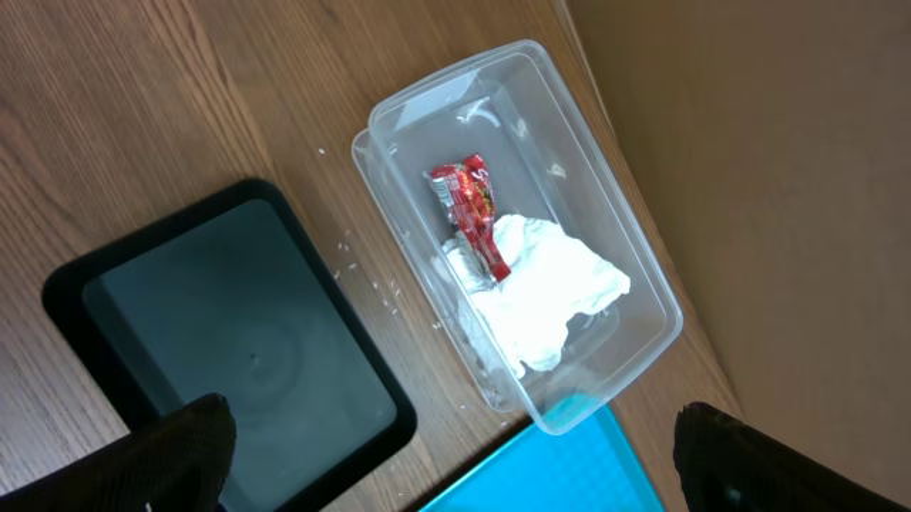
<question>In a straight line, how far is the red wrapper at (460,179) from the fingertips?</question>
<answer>Approximately 0.388 m</answer>
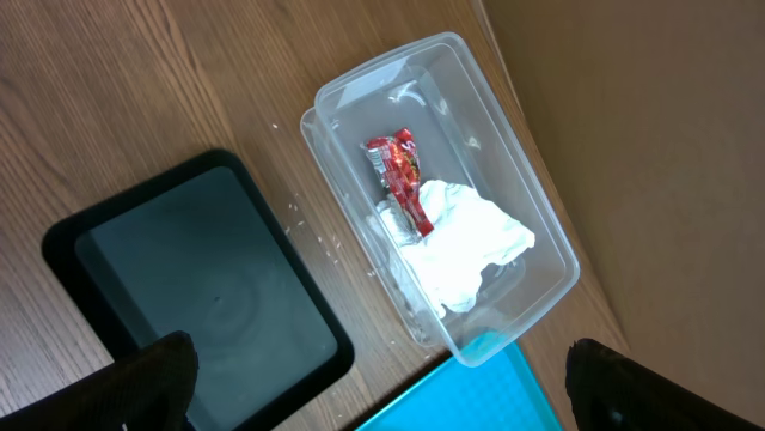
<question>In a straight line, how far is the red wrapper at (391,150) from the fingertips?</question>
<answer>Approximately 0.392 m</answer>
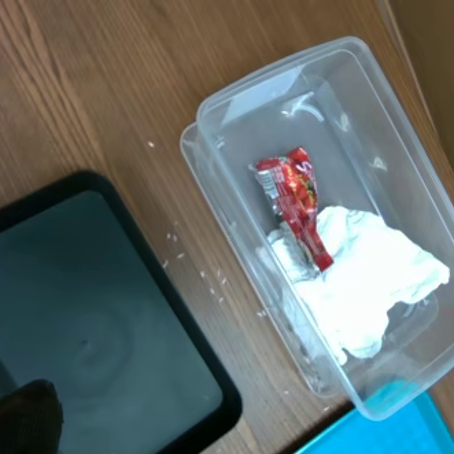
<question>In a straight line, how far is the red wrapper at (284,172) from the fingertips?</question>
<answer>Approximately 0.386 m</answer>
